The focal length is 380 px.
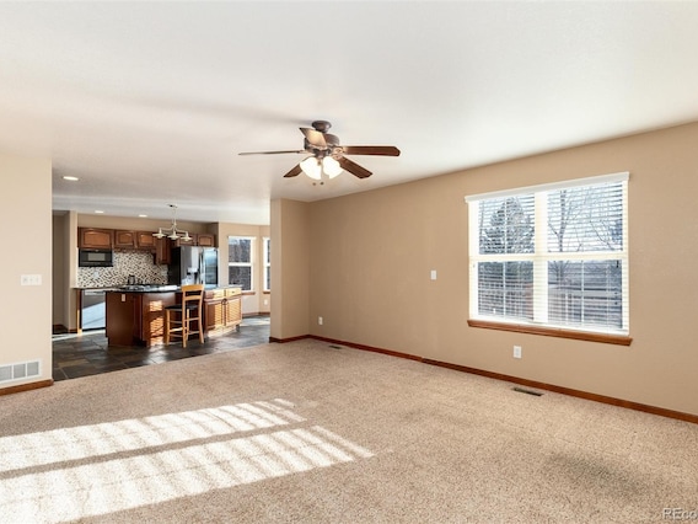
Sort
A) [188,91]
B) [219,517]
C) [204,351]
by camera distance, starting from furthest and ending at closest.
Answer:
1. [204,351]
2. [188,91]
3. [219,517]

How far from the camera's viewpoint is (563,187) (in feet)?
12.5

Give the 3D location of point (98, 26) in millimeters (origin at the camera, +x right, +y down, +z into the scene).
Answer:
(-1186, -1115, 1818)

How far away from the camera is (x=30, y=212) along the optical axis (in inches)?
158

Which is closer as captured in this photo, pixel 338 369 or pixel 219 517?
pixel 219 517

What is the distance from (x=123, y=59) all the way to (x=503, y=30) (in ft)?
6.62

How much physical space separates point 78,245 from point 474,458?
8.35 metres

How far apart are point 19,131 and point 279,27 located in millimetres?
2791

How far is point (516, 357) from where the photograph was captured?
416 cm

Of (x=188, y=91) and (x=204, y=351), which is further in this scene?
(x=204, y=351)

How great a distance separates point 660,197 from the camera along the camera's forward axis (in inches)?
129

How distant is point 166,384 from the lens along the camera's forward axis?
4218 millimetres

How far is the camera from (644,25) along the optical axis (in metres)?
1.86

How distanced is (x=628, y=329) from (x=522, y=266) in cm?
112

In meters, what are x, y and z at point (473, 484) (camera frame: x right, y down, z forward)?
(0.74, 1.31, 2.26)

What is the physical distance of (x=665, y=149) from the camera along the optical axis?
324 centimetres

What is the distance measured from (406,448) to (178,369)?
3307 mm

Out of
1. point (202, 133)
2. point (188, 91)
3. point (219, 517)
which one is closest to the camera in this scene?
point (219, 517)

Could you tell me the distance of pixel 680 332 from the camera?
3.17 metres

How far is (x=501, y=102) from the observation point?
2.72m

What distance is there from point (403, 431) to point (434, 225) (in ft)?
8.97

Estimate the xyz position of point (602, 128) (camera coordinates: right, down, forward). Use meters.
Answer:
(2.15, -1.13, 3.24)

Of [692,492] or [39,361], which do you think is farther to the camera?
[39,361]
